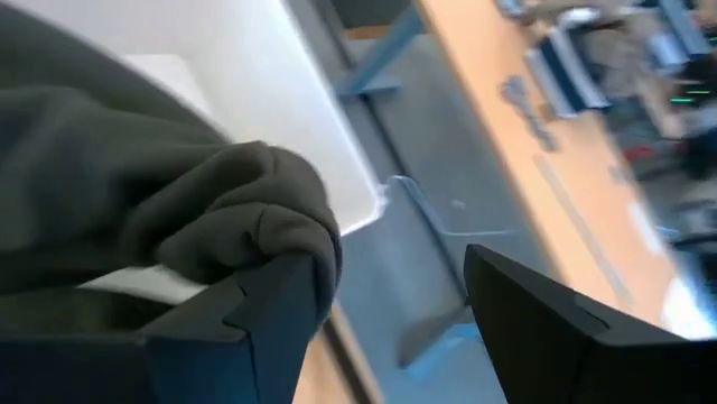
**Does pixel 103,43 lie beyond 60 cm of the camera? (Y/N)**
N

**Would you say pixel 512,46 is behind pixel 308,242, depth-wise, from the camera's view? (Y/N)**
Y

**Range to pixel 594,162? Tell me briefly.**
From the lens, pixel 594,162 is about 104.9 cm away.

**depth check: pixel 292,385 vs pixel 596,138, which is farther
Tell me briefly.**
Of pixel 292,385 and pixel 596,138, the camera is farther from pixel 596,138.

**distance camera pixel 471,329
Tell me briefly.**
From the viewpoint of this photo, pixel 471,329 is 134.9 cm away.

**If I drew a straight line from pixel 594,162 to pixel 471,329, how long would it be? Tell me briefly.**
The straight-line distance between pixel 594,162 and pixel 471,329 is 71.4 cm.

